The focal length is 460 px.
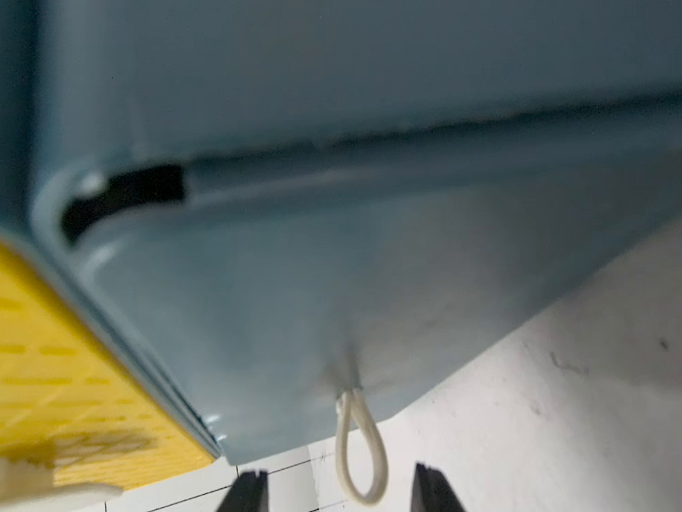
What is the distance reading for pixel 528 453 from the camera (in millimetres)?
118

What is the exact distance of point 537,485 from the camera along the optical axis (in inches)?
4.62

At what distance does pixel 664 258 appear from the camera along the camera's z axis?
0.069 meters

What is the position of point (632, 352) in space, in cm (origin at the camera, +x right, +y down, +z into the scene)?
(4.9, 1.5, 7.9)

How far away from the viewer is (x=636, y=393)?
8.0 centimetres

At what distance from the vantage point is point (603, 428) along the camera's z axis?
0.295ft

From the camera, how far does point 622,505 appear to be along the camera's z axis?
0.089 metres

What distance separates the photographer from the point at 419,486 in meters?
0.093

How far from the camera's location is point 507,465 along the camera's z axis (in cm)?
13.0

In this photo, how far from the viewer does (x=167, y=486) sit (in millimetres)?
635
